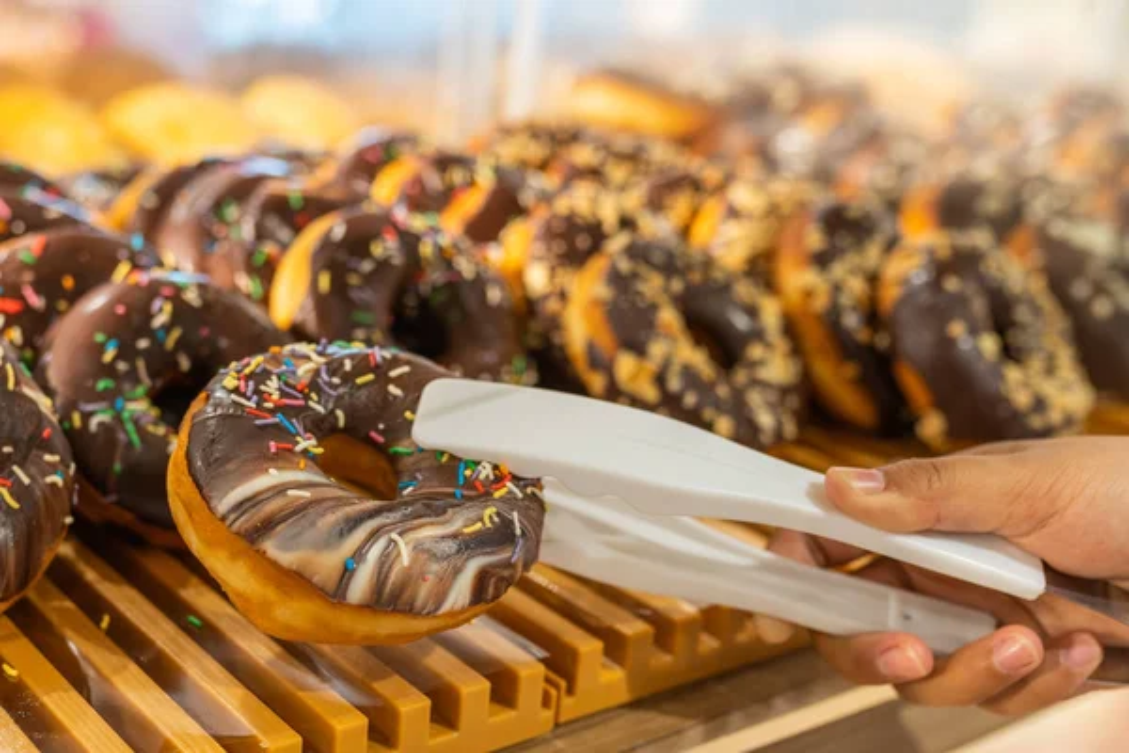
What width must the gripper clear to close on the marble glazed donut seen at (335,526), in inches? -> 3.4 inches
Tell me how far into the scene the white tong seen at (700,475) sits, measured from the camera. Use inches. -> 16.8 inches
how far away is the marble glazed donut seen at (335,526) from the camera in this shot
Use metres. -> 0.406 metres
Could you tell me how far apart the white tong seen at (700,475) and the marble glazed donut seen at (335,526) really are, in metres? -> 0.087 metres
